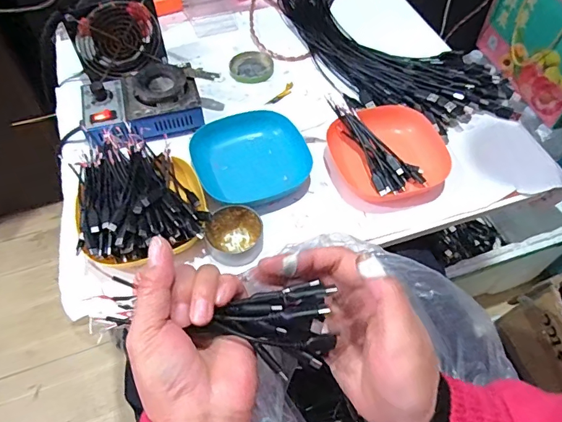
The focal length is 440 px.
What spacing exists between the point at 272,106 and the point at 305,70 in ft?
0.298

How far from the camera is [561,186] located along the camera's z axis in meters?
0.542

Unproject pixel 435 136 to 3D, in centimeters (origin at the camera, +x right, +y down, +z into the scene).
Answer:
(19.3, -9.3, 54.8)

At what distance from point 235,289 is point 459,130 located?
44.2 cm

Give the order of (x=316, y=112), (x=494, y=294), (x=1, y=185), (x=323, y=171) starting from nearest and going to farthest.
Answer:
(x=323, y=171), (x=316, y=112), (x=494, y=294), (x=1, y=185)

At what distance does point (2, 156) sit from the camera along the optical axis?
968mm

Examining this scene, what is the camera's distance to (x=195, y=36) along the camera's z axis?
0.717 metres

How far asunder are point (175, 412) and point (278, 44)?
1.945 feet

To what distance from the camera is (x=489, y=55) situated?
3.626 ft

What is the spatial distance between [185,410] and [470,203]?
41.3 centimetres

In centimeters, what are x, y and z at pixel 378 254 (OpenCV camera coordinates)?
(8.1, 3.6, 36.3)

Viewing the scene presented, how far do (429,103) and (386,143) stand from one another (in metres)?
0.090

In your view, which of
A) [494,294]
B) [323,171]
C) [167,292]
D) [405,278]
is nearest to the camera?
[167,292]

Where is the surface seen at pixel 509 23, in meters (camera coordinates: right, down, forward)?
(0.533, -0.436, 1.022)

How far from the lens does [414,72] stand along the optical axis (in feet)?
2.058

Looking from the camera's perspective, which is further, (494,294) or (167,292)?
(494,294)

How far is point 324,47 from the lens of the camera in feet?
2.247

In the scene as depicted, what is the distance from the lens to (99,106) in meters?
0.568

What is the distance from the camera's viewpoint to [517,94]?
103.4cm

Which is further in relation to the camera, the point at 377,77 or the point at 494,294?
the point at 494,294

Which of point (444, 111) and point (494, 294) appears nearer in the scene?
point (444, 111)

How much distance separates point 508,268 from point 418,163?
564mm

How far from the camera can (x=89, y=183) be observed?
0.486 meters
